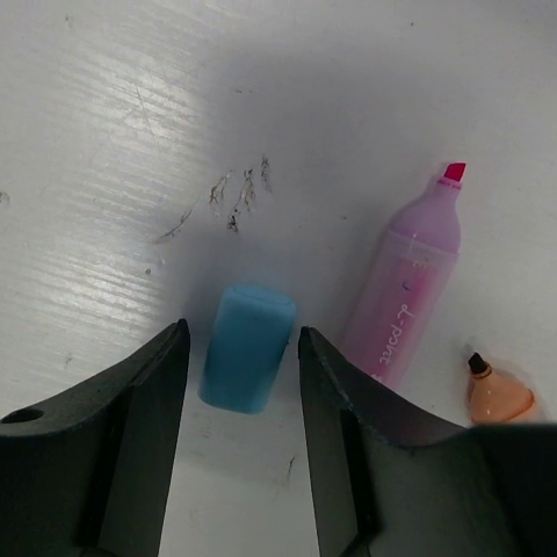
Along whichever side is longest, how long is the blue cap? Answer in centimeters.
Answer:
4.2 centimeters
The blue cap — how wide is it in reality? Answer in centimeters.
Answer:
2.3 centimeters
What is the distance between the camera and the pink pen seen at 419,250? Answer in centimeters.
Answer:
13.7 centimeters
